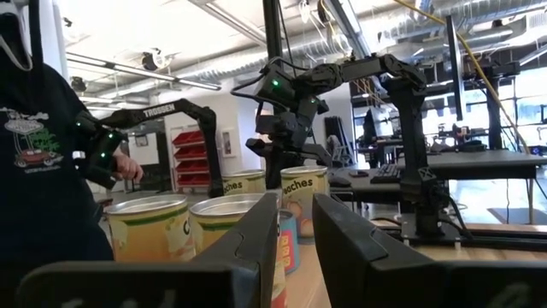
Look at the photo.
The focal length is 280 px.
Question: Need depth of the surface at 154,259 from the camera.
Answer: 21.5 centimeters

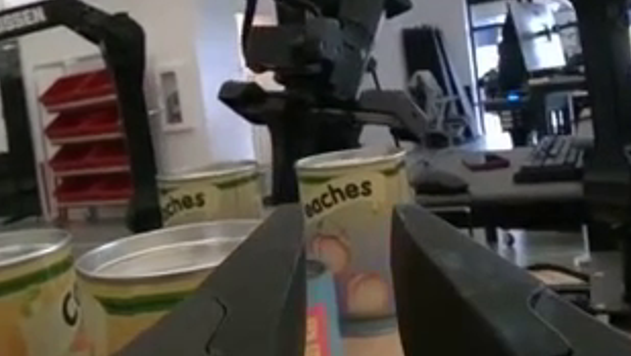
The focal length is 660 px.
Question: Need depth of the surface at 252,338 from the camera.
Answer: 6.7 centimeters

